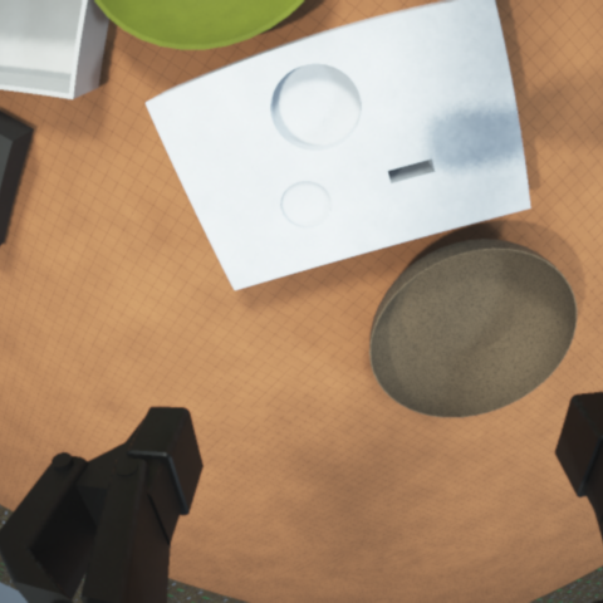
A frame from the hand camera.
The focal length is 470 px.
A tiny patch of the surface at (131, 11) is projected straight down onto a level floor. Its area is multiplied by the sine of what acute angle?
34°

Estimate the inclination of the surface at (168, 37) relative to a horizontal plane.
58°

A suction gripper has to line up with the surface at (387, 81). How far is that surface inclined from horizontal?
0°

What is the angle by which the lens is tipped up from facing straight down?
35°

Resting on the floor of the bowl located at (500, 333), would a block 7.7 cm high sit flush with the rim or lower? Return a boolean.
false

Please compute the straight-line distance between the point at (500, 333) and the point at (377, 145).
22.7 cm

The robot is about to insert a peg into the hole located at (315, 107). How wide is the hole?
5.4 cm

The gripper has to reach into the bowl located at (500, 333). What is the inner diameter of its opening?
17.1 cm

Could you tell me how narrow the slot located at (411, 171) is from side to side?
0.9 cm

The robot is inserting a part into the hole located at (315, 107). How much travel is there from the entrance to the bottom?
1.2 cm

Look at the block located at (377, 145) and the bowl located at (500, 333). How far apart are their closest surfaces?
1.6 cm

